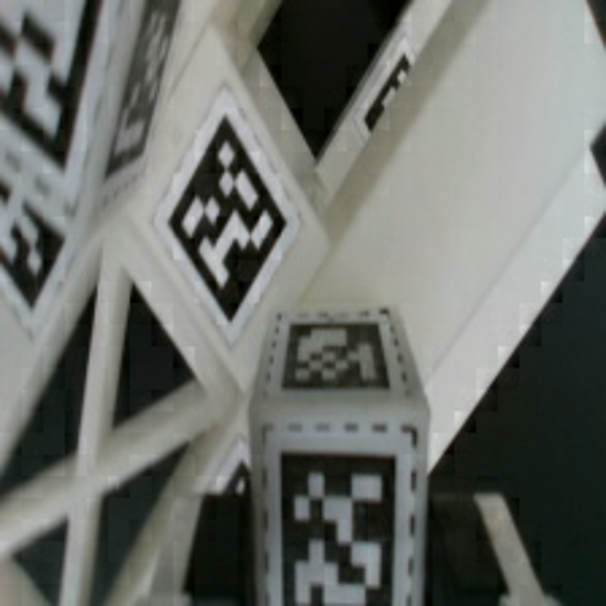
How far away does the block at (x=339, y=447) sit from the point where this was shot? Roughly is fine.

3 inches.

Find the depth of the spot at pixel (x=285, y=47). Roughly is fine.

8 inches.

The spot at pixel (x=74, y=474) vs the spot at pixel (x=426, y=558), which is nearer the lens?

The spot at pixel (x=426, y=558).

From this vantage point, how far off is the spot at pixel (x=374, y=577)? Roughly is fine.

3 inches.

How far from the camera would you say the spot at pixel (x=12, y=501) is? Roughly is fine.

5 inches.

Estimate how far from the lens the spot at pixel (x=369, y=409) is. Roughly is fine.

3 inches.

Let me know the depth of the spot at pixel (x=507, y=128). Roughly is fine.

4 inches.

